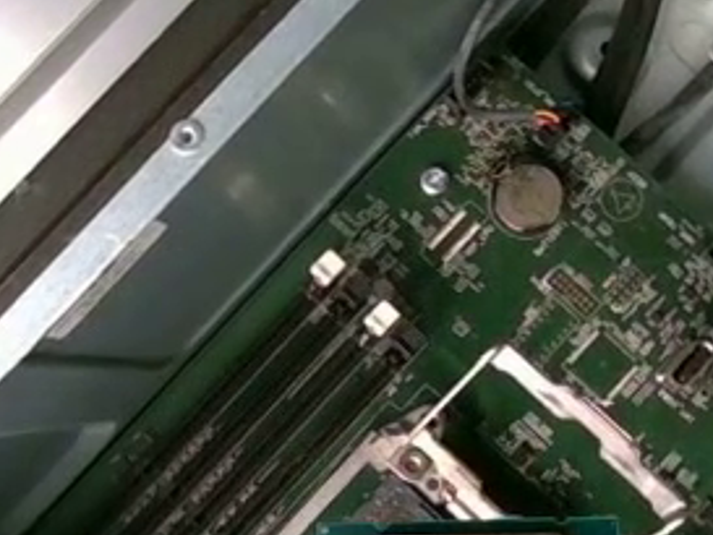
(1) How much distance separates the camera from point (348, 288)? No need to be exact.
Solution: about 30 centimetres
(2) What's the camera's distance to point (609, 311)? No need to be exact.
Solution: about 30 centimetres
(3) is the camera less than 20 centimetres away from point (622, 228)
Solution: no
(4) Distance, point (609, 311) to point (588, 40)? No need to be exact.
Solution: about 9 centimetres
